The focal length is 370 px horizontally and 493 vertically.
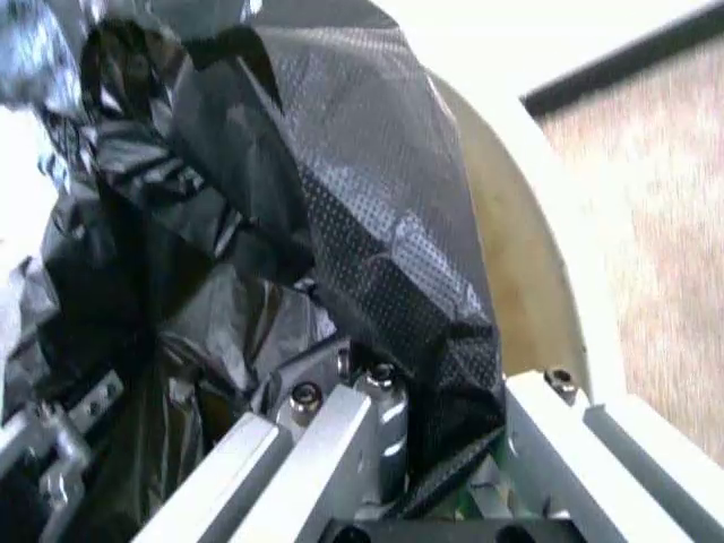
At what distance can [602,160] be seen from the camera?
49.5 cm

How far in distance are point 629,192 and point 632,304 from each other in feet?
0.39

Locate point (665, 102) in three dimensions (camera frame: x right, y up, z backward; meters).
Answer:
(0.414, 0.173, -0.485)

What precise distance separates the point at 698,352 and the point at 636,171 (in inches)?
7.28

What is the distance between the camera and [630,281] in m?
0.43

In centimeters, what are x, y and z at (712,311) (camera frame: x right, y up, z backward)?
(38.4, -3.0, -39.2)

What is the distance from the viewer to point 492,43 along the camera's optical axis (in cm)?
47.4

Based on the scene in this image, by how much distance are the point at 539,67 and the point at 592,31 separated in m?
0.07

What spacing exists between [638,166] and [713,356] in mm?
195

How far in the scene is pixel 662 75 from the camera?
500mm

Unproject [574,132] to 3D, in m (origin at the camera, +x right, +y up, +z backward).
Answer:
(0.313, 0.153, -0.525)

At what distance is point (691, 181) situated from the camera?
0.44m

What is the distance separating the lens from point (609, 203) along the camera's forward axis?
47.5 cm

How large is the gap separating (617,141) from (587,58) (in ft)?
0.31

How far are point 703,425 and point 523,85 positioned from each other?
14.47 inches

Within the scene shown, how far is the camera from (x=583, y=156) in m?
0.51

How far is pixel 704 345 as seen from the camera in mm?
385

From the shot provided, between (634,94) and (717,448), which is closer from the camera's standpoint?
(717,448)

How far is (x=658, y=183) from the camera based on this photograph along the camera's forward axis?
17.95 inches
